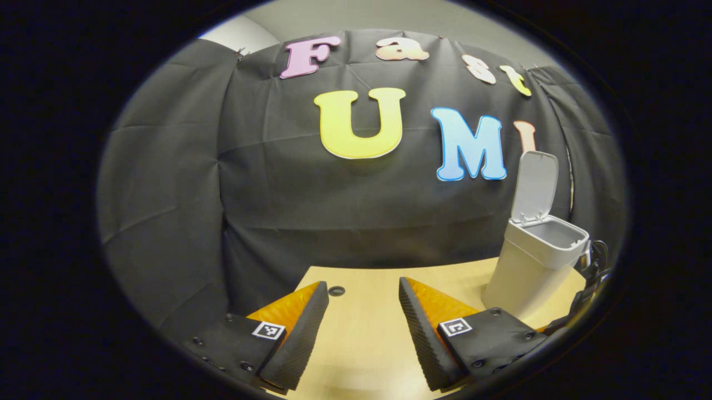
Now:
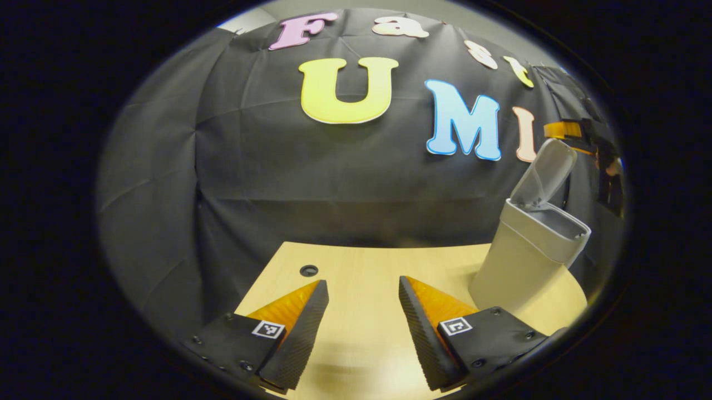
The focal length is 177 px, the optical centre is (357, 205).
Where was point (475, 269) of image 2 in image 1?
[486, 280]
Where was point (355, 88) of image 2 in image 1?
[368, 122]
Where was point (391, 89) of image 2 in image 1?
[401, 121]
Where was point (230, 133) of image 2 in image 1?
[253, 165]
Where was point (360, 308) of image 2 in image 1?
[385, 322]
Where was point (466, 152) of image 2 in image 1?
[473, 175]
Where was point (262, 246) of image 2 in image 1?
[290, 272]
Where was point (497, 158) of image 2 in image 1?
[503, 176]
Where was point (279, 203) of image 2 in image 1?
[306, 231]
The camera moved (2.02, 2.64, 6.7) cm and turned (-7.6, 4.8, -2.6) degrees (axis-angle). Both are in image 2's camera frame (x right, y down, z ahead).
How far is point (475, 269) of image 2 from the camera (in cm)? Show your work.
In image 1: (486, 280)
Lens distortion: too large to triangulate
Depth by eye ≈ 47.0 cm
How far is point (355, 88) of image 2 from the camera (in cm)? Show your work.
In image 1: (368, 122)
Lens distortion: too large to triangulate
Depth by eye ≈ 47.8 cm
